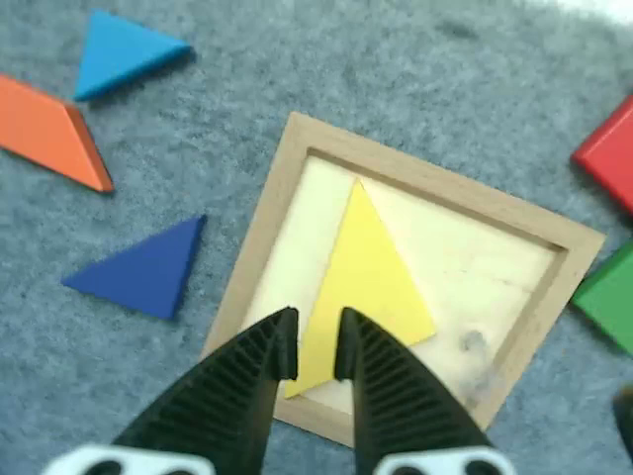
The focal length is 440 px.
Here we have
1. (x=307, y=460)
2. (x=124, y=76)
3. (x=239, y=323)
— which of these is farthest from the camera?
(x=307, y=460)

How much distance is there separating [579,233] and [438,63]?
0.256 feet

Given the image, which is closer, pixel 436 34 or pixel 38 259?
pixel 436 34

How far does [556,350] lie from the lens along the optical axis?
7.20 inches

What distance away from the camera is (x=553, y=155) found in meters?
0.163

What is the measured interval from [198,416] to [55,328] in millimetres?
145

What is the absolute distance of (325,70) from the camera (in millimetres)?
161

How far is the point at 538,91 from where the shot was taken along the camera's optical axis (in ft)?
0.516

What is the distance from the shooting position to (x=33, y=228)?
0.184 meters

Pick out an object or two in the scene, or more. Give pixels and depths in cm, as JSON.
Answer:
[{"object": "light blue triangle", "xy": [120, 51], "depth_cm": 15.3}, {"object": "square wooden tray", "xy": [445, 191], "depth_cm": 15.9}, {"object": "dark blue triangle", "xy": [149, 272], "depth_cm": 17.4}, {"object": "orange parallelogram", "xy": [49, 134], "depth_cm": 16.4}]

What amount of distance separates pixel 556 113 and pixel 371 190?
0.070m

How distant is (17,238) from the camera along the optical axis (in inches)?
7.29

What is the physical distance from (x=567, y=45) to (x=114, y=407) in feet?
0.769

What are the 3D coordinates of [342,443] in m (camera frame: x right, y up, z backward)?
(0.006, -0.090, -0.196)

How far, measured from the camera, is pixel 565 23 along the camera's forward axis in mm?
151

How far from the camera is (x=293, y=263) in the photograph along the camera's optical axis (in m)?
0.173

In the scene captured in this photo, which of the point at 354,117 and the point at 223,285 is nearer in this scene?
the point at 354,117

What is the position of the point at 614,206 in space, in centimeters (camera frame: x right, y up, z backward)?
(10.6, 1.2, -16.6)
